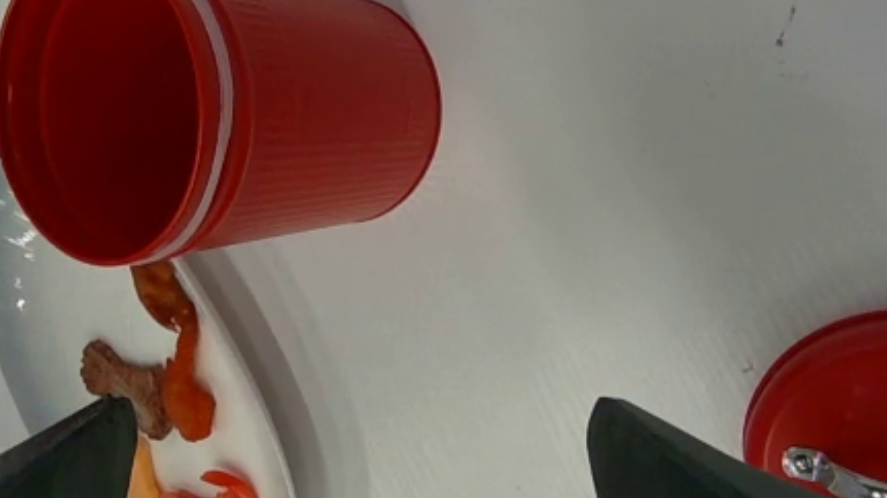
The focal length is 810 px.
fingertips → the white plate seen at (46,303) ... 42.7 centimetres
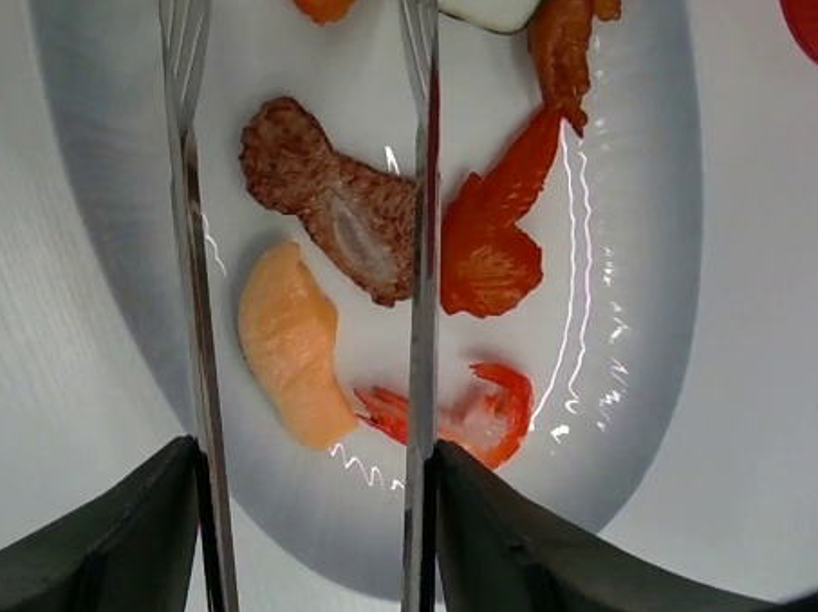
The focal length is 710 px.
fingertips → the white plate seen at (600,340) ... 16.8 centimetres
